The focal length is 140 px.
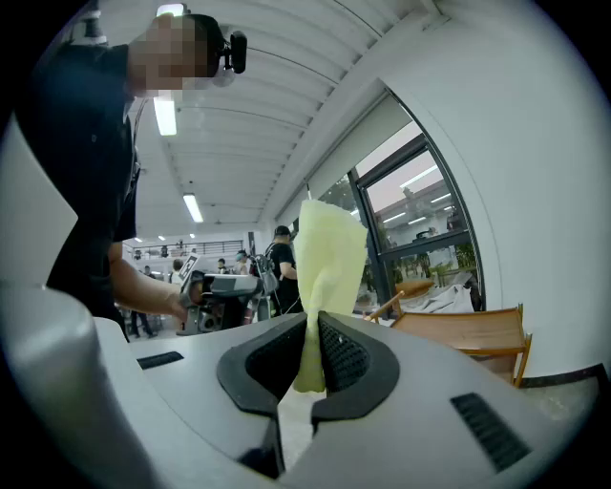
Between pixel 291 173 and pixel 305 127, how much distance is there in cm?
77.0

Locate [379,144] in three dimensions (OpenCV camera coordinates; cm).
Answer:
(65.7, -96.2, 117.7)

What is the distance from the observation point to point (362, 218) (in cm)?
149.2

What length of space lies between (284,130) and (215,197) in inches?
77.82

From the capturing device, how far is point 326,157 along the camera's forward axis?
185.3cm

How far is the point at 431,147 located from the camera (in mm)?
822

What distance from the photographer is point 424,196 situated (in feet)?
3.279

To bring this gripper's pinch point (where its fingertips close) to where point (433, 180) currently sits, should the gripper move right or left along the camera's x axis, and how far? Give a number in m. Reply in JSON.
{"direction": "right", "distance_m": 0.993}

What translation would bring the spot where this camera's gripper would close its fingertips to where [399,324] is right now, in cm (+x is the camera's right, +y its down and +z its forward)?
(50.1, 40.7, 57.5)

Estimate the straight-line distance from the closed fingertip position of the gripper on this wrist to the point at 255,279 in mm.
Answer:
123

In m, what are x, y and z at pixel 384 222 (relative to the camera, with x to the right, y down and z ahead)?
(0.727, -0.212, 1.362)

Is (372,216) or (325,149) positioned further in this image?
(325,149)

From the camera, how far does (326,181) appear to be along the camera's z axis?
1.908 m

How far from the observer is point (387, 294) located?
4.392 ft

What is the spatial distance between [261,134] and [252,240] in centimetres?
289.3

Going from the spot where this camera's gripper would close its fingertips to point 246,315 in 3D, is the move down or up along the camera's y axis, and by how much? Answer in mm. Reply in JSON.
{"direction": "down", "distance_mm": 67}

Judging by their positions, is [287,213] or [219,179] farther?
[287,213]

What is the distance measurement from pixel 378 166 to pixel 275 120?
1.427 metres

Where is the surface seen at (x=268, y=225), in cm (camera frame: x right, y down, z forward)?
(-114.1, -45.3, 369.7)

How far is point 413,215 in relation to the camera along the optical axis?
1.100 m

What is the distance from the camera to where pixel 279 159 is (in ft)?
7.257

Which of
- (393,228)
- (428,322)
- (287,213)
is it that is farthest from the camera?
(287,213)

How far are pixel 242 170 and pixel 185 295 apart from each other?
263.3cm

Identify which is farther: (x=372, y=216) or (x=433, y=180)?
(x=372, y=216)

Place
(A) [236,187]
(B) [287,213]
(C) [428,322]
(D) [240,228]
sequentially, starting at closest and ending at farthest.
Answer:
(C) [428,322] < (A) [236,187] < (B) [287,213] < (D) [240,228]

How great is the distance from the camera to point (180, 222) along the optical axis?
9.272ft

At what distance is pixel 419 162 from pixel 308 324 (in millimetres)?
1475
